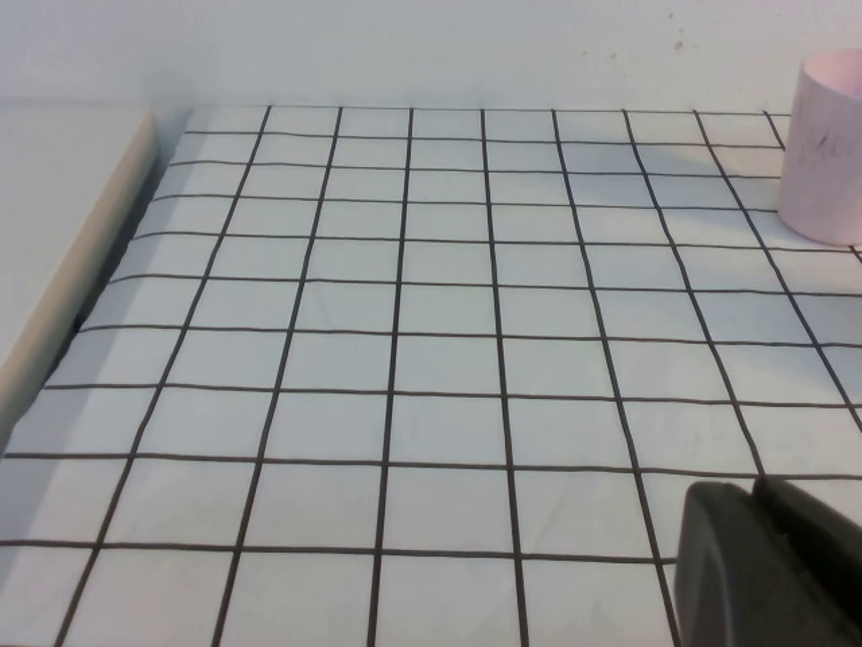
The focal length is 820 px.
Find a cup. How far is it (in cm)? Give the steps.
Position in the image: (824, 150)
Endpoints: (819, 53), (819, 243)
Size in the image = 243 - 53 = 190 px
Physical size ≈ 10.3 cm
Depth = focal length * physical size / size in the image = 820 * 10.3 / 190 = 44.5 cm
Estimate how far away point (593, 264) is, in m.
0.446
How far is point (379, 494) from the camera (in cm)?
32.0
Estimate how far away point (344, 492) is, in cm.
32.0
